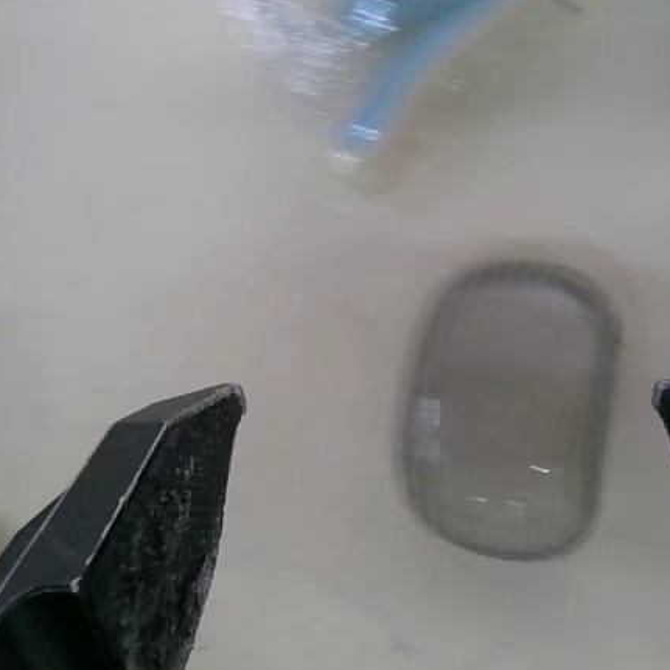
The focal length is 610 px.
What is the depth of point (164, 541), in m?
0.069
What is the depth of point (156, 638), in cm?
6.7
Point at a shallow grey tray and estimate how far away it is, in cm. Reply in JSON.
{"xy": [540, 454], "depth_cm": 14.2}
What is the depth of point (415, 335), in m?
0.166
